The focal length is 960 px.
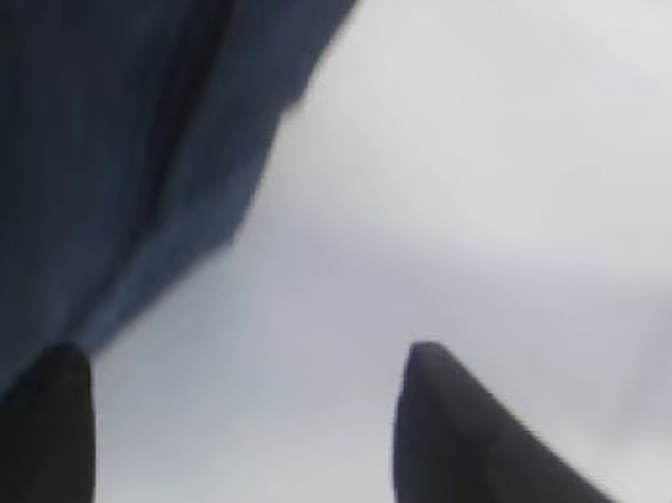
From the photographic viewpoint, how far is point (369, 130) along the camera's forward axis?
0.29 meters

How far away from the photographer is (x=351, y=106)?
29.2cm

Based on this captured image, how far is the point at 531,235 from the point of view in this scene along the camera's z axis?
0.30 m

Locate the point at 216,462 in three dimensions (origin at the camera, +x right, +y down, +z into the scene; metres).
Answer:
(-0.030, 0.053, 0.248)

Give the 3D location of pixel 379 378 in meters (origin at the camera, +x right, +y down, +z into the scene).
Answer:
(0.011, 0.034, 0.271)

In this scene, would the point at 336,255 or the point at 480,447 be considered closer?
the point at 480,447

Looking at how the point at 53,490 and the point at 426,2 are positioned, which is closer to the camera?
the point at 53,490

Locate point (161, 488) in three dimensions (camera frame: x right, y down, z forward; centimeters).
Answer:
(-4.3, 5.8, 24.2)

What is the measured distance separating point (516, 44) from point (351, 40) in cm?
5.8

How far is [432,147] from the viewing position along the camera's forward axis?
298 mm

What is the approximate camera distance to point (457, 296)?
0.941 feet

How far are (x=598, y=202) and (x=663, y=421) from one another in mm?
67

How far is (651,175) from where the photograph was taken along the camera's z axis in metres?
0.32

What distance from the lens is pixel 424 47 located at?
0.31 meters

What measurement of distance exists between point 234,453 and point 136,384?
31 mm

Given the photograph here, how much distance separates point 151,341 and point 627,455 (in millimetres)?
141

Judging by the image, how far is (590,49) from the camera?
331mm

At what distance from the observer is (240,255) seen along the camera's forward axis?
266 millimetres

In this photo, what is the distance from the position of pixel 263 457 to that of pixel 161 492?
0.091 ft
